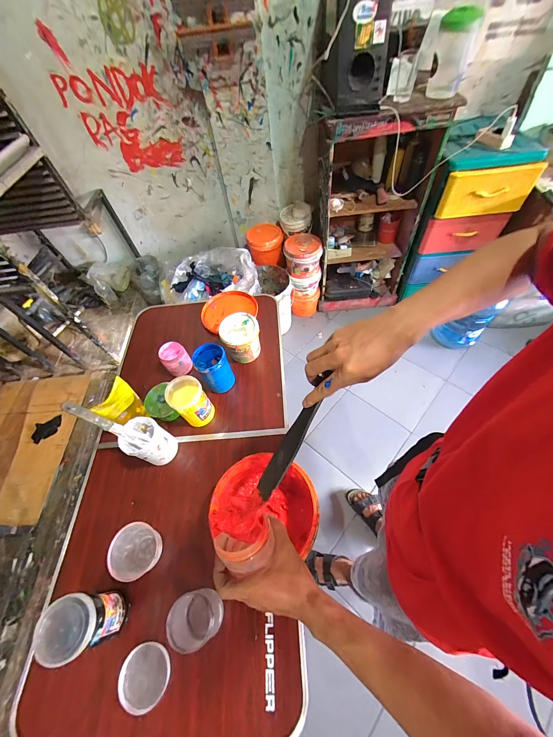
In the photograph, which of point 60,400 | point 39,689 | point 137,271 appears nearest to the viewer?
point 39,689

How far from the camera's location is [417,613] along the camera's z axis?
43.8cm

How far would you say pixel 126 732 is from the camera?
20.49 inches

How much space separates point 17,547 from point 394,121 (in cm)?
237.7

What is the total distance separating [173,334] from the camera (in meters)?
1.075

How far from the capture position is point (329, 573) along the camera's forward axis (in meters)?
1.160

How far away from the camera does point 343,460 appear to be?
1436 millimetres

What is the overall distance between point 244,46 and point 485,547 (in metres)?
1.678

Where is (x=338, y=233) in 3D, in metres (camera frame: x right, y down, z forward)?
(0.399, -0.866, 1.783)

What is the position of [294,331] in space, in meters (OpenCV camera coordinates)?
(0.122, -0.254, 1.913)

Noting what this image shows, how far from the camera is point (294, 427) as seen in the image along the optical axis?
0.410 meters

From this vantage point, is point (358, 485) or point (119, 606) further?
point (358, 485)

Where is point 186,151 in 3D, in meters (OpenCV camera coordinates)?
(-0.479, -1.155, 1.475)

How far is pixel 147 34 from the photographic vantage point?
1.124 m

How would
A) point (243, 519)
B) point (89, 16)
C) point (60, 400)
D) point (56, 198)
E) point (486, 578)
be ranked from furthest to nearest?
point (60, 400) → point (56, 198) → point (89, 16) → point (243, 519) → point (486, 578)

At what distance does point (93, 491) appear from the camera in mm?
746

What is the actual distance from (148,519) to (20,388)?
1506 mm

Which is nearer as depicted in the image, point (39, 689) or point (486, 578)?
point (486, 578)

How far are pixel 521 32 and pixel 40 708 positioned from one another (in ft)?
8.358

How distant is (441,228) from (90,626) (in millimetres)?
1862

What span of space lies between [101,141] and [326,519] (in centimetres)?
220.4

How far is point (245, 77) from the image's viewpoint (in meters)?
1.201

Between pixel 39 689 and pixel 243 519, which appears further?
pixel 39 689
